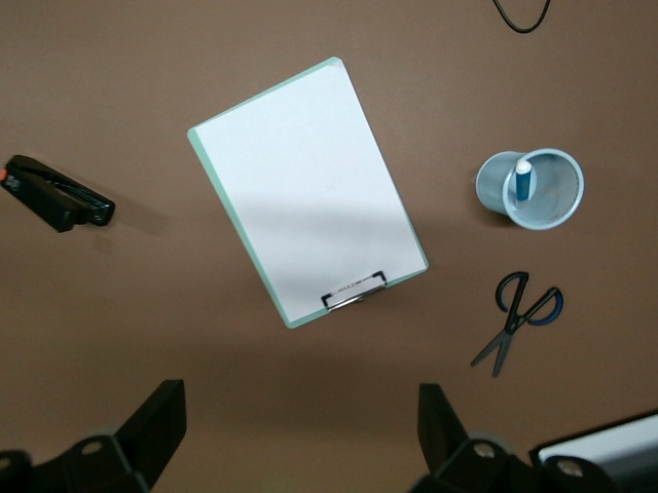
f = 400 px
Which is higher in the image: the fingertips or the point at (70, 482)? the fingertips
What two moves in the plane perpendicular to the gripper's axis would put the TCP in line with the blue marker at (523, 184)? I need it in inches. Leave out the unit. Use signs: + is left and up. -9, 4
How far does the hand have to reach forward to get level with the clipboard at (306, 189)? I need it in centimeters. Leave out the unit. 39
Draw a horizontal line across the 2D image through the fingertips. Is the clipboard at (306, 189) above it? yes
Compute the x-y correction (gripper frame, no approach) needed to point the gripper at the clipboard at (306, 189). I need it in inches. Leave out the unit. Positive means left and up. 1, 4
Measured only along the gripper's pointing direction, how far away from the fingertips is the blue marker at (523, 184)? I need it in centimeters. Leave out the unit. 30
